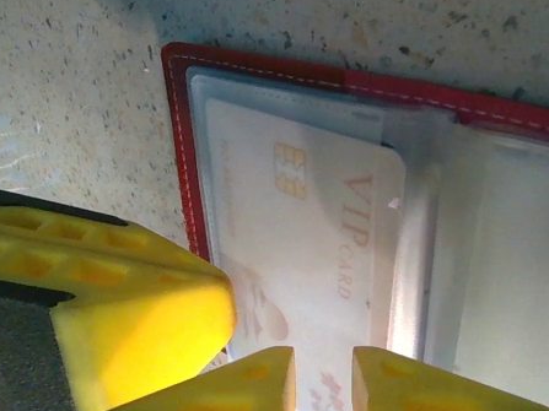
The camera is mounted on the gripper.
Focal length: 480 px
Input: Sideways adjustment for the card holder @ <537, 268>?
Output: 1.4 inches to the right.
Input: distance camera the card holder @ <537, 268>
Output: Around 3.1 inches.
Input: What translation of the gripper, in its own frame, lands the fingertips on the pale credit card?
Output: 0.2 inches to the left, 1.1 inches up, 0.9 inches forward.
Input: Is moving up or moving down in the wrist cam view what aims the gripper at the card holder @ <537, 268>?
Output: Up.
